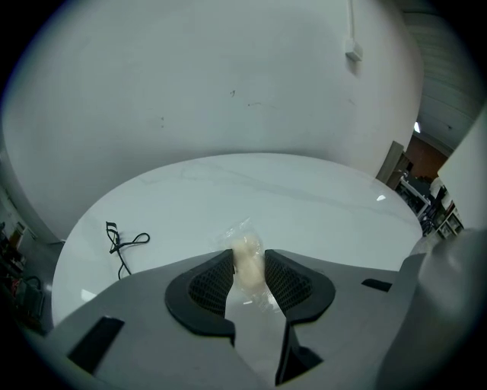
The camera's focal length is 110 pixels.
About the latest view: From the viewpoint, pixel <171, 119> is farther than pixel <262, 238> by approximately 136 mm.
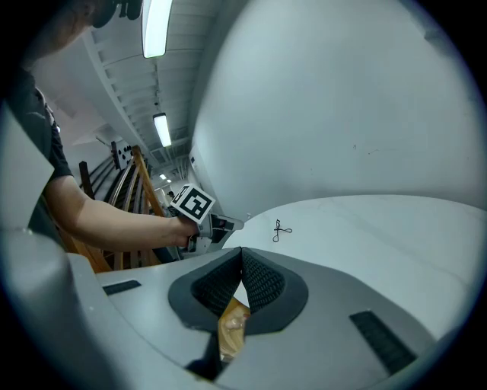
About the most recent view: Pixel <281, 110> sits 568 mm from the camera.
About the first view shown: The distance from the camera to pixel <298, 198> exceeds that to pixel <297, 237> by 76 mm.
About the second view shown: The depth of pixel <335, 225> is 321 mm.
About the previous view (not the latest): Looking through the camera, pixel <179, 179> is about 276 mm away.
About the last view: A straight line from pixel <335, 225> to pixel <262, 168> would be 718 mm long.
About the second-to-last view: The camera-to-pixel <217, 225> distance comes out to 181 mm.
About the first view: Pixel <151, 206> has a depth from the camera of 197 mm.
